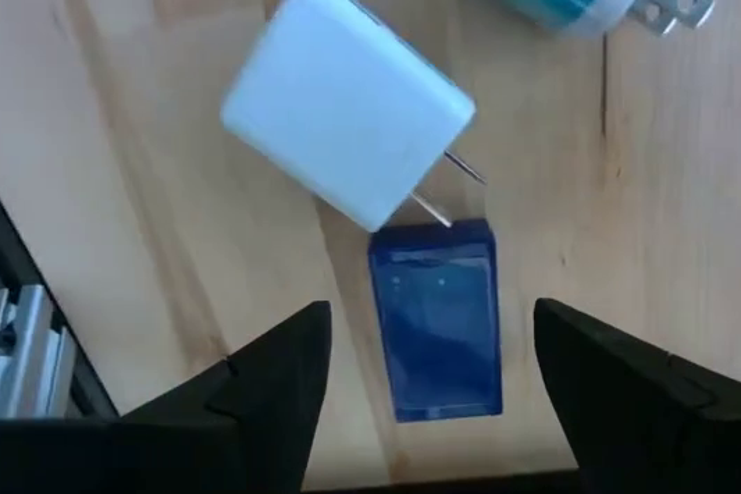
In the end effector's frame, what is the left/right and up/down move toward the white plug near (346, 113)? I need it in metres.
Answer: left 0.022 and up 0.048
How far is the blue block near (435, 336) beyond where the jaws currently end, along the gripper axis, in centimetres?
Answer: 2.1
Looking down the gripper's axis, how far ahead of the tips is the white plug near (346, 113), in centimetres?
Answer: 0.7
